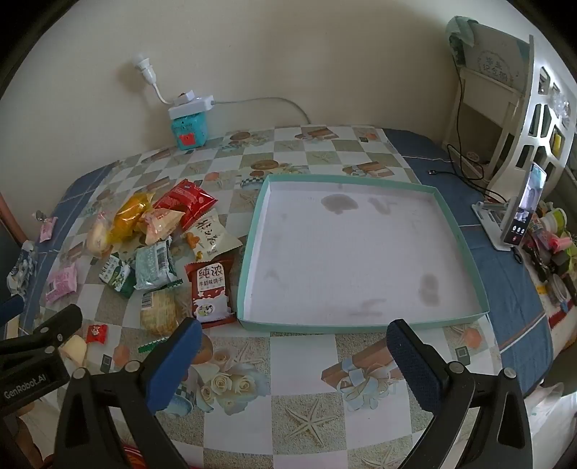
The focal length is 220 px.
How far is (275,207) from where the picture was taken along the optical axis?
32.2cm

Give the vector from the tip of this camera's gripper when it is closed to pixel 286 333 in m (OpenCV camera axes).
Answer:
(-0.008, 0.044, 0.088)

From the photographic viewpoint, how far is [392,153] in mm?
431

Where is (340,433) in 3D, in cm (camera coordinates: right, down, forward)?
(4.3, 16.1, 14.9)

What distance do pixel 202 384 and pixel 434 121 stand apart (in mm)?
817

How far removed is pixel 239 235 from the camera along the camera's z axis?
0.972ft

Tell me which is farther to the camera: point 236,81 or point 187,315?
point 236,81

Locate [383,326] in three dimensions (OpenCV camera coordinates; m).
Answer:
(0.089, 0.071, 0.197)

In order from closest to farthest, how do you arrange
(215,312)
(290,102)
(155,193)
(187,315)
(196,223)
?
(215,312)
(187,315)
(196,223)
(155,193)
(290,102)

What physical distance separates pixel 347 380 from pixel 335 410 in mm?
32

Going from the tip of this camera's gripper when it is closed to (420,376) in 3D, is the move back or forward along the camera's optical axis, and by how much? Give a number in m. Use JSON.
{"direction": "back", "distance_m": 0.064}

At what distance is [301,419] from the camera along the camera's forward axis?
161 mm

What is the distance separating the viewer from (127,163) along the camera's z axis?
0.479m

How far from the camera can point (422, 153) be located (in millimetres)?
446

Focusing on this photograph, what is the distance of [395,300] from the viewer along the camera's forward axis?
230mm

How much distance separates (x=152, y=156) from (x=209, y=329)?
537 mm

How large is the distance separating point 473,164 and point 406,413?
0.684 m

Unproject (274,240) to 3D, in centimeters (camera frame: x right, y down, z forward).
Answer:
(-2.3, -1.9, 28.6)

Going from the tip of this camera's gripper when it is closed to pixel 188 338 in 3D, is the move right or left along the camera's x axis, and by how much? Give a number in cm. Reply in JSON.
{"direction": "left", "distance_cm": 4.7}

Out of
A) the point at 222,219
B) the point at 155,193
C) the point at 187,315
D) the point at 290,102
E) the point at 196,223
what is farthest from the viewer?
the point at 290,102

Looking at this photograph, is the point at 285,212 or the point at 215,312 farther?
the point at 285,212

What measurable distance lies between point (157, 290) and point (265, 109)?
49.3 centimetres

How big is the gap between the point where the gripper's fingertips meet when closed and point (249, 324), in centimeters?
8.6

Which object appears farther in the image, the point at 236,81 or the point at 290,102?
the point at 290,102

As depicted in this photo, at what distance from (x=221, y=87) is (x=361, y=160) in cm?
38.7

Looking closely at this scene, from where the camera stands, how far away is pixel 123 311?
0.741 feet

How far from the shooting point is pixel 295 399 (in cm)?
17.3
